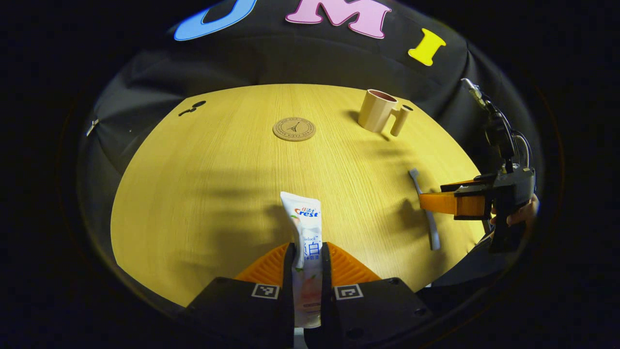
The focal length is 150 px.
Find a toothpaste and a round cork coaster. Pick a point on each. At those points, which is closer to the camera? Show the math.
Toothpaste: pixel (302, 207), depth ~ 13.8 cm
Round cork coaster: pixel (293, 129), depth ~ 30.7 cm
Depths: 13.8 < 30.7
Answer: toothpaste
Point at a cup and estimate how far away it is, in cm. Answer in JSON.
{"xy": [379, 102], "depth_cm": 27.0}
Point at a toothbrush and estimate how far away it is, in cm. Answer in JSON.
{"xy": [414, 172], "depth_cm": 26.8}
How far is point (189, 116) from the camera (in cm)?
33.1
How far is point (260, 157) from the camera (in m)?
0.257
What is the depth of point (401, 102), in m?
0.544
